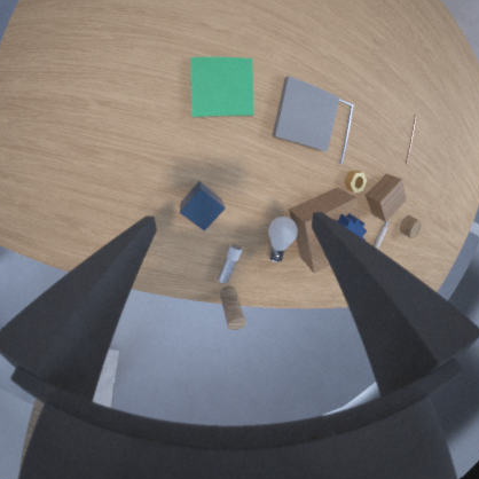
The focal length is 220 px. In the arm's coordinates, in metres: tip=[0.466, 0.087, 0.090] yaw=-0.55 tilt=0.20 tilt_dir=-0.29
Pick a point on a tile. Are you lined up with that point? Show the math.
Tile: at (221, 86)
Where the gripper would land: (214, 181)
Error right in the picture ≈ 0.009 m
Error up in the picture ≈ 0.096 m
Picture right, in the arm's axes = (cos(yaw), sin(yaw)) = (cos(-0.55), sin(-0.55)) = (0.853, -0.523)
Picture up, in the arm's axes = (-sin(yaw), cos(yaw)) = (0.523, 0.853)
Move = error right · picture right + error up · picture up = 0.009 · (0.853, -0.523) + 0.096 · (0.523, 0.853) = (0.058, 0.077) m
Target = tip + move = (0.466, 0.087) + (0.058, 0.077) = (0.524, 0.164) m
Length of the move = √(0.058² + 0.077²) = 0.096 m
Lined up (within 0.02 m)? 0.096 ≥ 0.02, so no
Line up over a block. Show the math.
Block: at (202, 206)
Where the gripper would land: (214, 181)
Error right in the picture ≈ -0.017 m
Error up in the picture ≈ -0.015 m
Picture right, in the arm's axes = (cos(yaw), sin(yaw)) = (cos(-0.55), sin(-0.55)) = (0.853, -0.523)
Picture up, in the arm's axes = (-sin(yaw), cos(yaw)) = (0.523, 0.853)
Move = error right · picture right + error up · picture up = -0.017 · (0.853, -0.523) + (-0.015) · (0.523, 0.853) = (-0.022, -0.004) m
Target = tip + move = (0.466, 0.087) + (-0.022, -0.004) = (0.444, 0.083) m
Length of the move = √((-0.022)² + (-0.004)²) = 0.022 m
Lined up to begin with (within 0.02 m)? 0.022 ≥ 0.02, so no
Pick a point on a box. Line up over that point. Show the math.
Box: at (303, 217)
Where the gripper would land: (214, 181)
Error right in the picture ≈ 0.089 m
Error up in the picture ≈ -0.037 m
Picture right, in the arm's axes = (cos(yaw), sin(yaw)) = (cos(-0.55), sin(-0.55)) = (0.853, -0.523)
Picture up, in the arm's axes = (-sin(yaw), cos(yaw)) = (0.523, 0.853)
Move = error right · picture right + error up · picture up = 0.089 · (0.853, -0.523) + (-0.037) · (0.523, 0.853) = (0.057, -0.078) m
Target = tip + move = (0.466, 0.087) + (0.057, -0.078) = (0.523, 0.009) m
Length of the move = √(0.057² + (-0.078)²) = 0.097 m
Lined up to begin with (within 0.02 m)? 0.097 ≥ 0.02, so no
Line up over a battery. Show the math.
Battery: at (229, 264)
Where the gripper would land: (214, 181)
Error right in the picture ≈ 0.010 m
Error up in the picture ≈ -0.095 m
Picture right, in the arm's axes = (cos(yaw), sin(yaw)) = (cos(-0.55), sin(-0.55)) = (0.853, -0.523)
Picture up, in the arm's axes = (-sin(yaw), cos(yaw)) = (0.523, 0.853)
Move = error right · picture right + error up · picture up = 0.010 · (0.853, -0.523) + (-0.095) · (0.523, 0.853) = (-0.041, -0.086) m
Target = tip + move = (0.466, 0.087) + (-0.041, -0.086) = (0.425, 0.001) m
Length of the move = √((-0.041)² + (-0.086)²) = 0.095 m
Lined up to begin with (within 0.02 m)? 0.095 ≥ 0.02, so no
